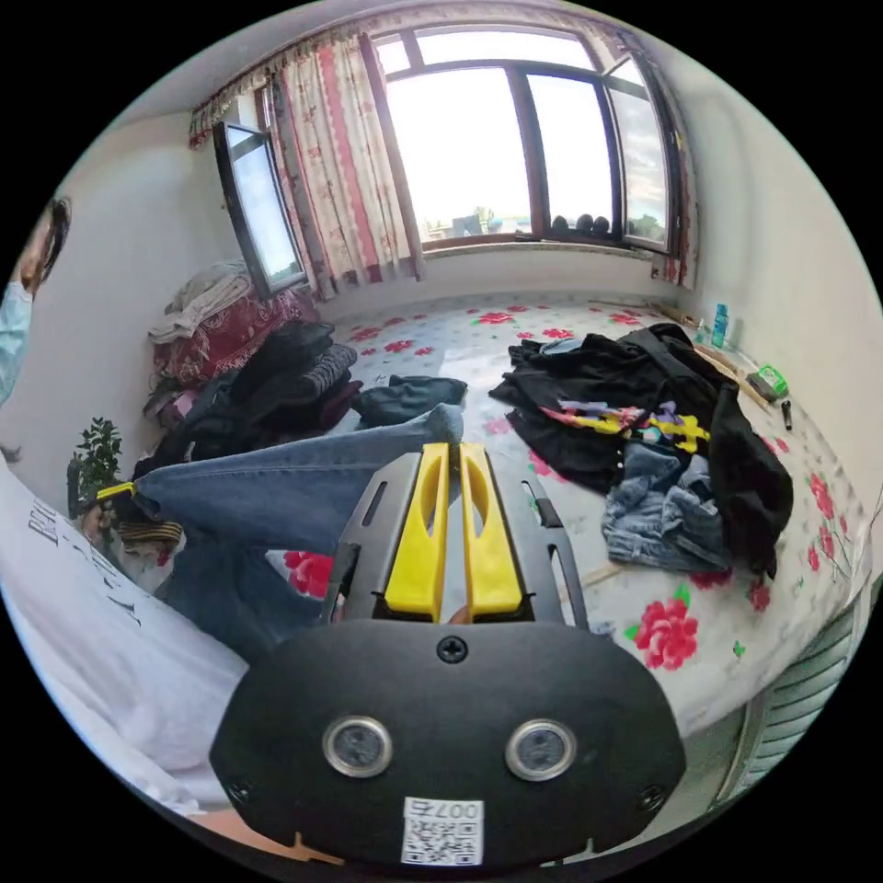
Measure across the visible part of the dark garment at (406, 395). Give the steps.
True span ≈ 31.3 cm
Endpoints: (358, 412), (455, 379)
Span in the image = √((455 − 358)² + (412 − 379)²) = 102 px
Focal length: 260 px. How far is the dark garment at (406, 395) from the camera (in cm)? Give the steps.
Depth = focal length × true span ÷ span in the image = 260 × 31.3 ÷ 102 = 79.8 cm
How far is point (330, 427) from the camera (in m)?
0.83
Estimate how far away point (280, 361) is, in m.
0.65
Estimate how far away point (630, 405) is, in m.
0.52
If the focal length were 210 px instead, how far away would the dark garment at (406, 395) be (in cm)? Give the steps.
Depth = focal length × true span ÷ span in the image = 210 × 31.3 ÷ 102 = 64.4 cm
